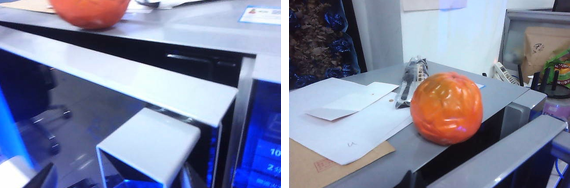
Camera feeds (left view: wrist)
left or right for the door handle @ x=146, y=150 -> Right, that's it.
